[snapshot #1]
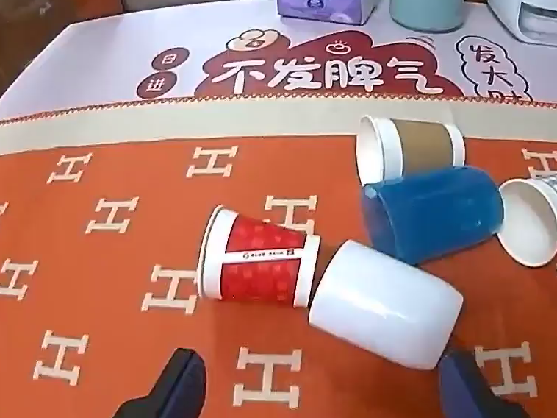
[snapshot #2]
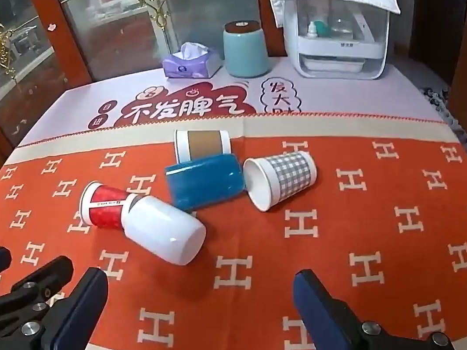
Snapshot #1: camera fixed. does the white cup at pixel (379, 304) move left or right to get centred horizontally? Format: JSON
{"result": "left"}
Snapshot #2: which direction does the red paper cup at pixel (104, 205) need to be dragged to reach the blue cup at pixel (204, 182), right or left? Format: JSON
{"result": "right"}
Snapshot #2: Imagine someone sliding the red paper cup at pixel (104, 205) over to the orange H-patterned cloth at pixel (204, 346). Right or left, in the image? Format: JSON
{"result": "right"}
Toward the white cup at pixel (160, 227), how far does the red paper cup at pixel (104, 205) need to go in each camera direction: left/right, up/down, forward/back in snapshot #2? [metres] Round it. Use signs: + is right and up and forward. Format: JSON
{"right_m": 0.09, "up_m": -0.03, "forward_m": -0.04}
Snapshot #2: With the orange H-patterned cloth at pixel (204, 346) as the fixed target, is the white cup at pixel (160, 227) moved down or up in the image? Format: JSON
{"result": "down"}
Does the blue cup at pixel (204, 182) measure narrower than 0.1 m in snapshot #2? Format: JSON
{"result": true}
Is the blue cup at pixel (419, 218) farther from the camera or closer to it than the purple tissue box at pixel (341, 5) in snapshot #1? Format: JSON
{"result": "closer"}
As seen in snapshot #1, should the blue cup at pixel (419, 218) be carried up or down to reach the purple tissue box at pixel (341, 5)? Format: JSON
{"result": "up"}
